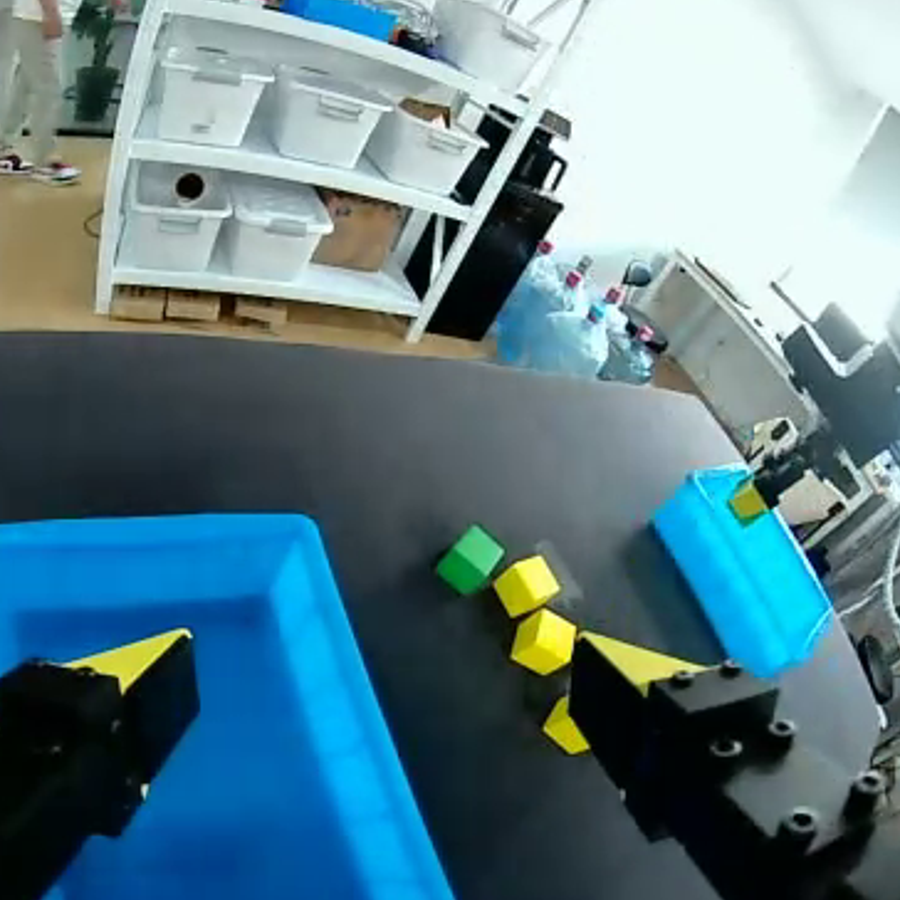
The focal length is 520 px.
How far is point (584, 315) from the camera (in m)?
1.737
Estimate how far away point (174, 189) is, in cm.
118.0
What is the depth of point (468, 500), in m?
0.412
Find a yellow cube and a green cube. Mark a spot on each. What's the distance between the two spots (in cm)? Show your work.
Yellow cube: pixel (542, 649), depth: about 30.8 cm
Green cube: pixel (471, 562), depth: about 33.4 cm
Difference across the image: about 7.1 cm
Depth difference = 33.4 - 30.8 = 2.6 cm
Distance = sqrt(difference across the image^2 + depth difference^2) = sqrt(7.1^2 + 2.6^2) = 7.6 cm
